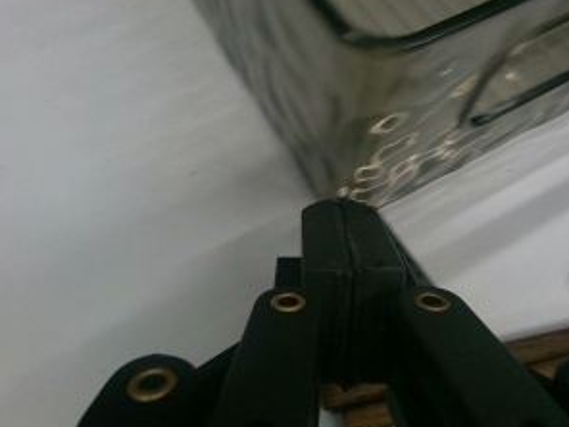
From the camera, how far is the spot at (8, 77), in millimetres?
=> 173
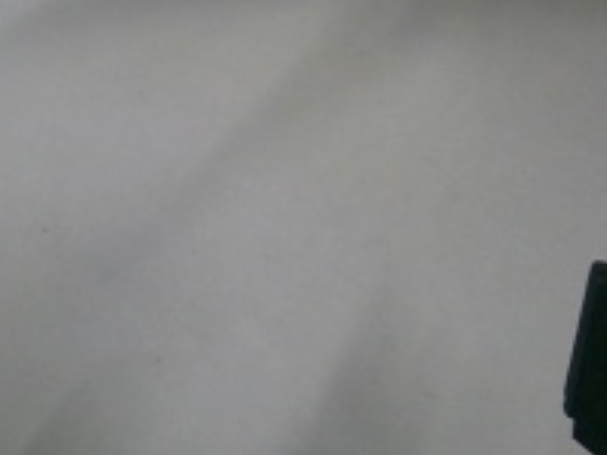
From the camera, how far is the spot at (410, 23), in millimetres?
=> 236
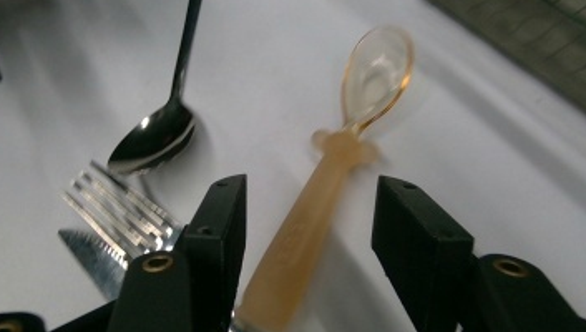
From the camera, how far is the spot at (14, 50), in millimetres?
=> 210
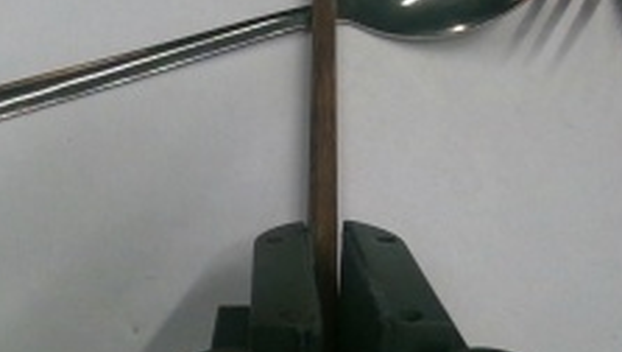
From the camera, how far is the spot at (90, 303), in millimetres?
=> 107
